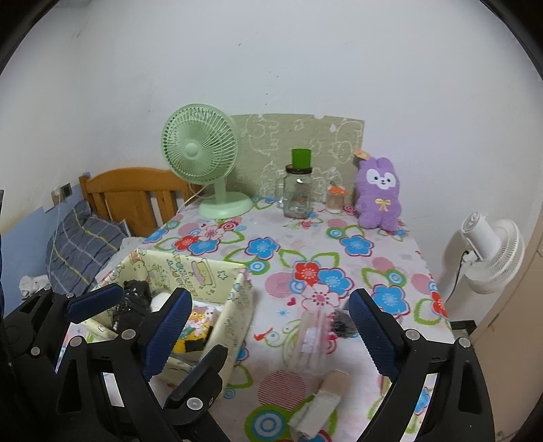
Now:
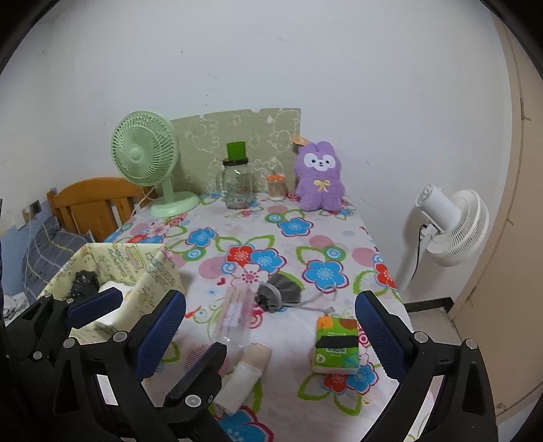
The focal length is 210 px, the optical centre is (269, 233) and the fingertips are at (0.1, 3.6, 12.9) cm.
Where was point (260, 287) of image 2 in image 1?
[338, 313]
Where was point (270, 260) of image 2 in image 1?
[338, 281]
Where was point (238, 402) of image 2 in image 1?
[317, 427]
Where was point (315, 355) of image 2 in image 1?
[384, 381]
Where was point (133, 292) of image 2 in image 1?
[220, 325]
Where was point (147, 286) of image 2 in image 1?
[231, 315]
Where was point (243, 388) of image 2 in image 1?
[323, 414]
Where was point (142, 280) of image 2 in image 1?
[226, 309]
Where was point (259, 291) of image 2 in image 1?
[338, 317]
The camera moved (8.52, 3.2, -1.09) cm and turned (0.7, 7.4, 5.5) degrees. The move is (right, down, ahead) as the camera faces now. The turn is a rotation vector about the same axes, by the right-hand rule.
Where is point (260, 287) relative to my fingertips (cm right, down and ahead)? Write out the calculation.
Same point in image 1: (338, 313)
Lens distortion: too large to triangulate
Depth ≈ 28.0 cm
Right of the camera ≈ -1.3 cm
Down from the camera ≈ 7.4 cm
Offset = (right, down, depth) - fingertips = (-1.3, 7.4, 28.0) - (0.1, 3.6, 12.9) = (-1.4, 3.8, 15.1) cm
Between the fingers? no
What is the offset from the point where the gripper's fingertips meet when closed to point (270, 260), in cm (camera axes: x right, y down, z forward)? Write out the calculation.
Same point in image 1: (338, 281)
Lens distortion: too large to triangulate
Depth ≈ 38.6 cm
Right of the camera = (x - centre x) × depth / focal length = (270 - 269) × 38.6 / 210 = 0.2 cm
Down from the camera = (y - centre y) × depth / focal length = (260 - 233) × 38.6 / 210 = 5.0 cm
Offset = (right, down, depth) - fingertips = (0.2, 5.0, 38.6) - (0.1, 3.6, 12.9) = (0.1, 1.4, 25.7) cm
Between the fingers? no
